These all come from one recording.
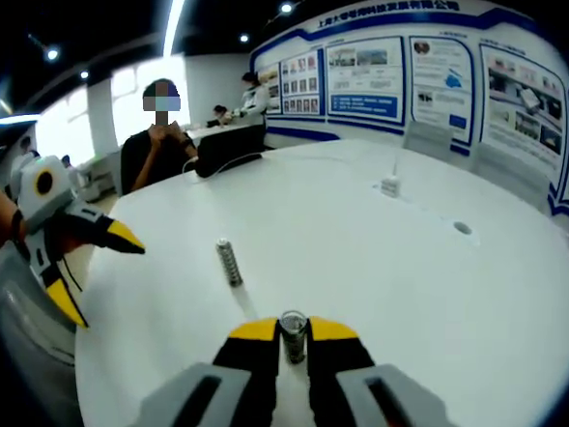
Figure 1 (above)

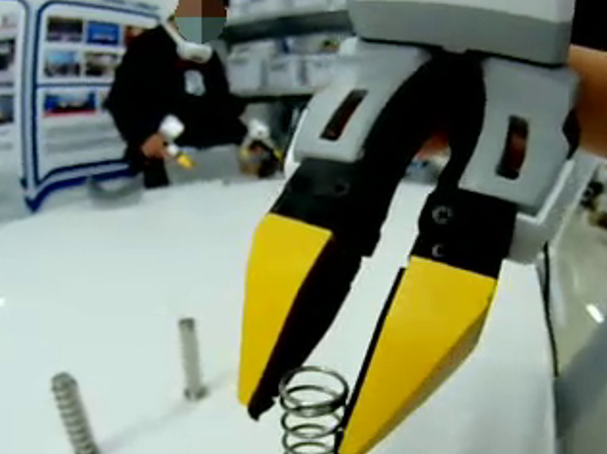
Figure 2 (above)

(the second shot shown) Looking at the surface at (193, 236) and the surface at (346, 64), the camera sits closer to the surface at (346, 64).
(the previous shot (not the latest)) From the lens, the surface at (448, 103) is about 1.183 m away.
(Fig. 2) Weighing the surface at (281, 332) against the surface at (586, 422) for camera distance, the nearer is the surface at (281, 332).
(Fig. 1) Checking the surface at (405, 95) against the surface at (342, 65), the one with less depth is the surface at (405, 95).
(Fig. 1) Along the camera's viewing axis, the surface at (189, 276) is 0.218 m out.
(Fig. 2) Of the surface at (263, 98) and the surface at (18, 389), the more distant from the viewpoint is the surface at (263, 98).
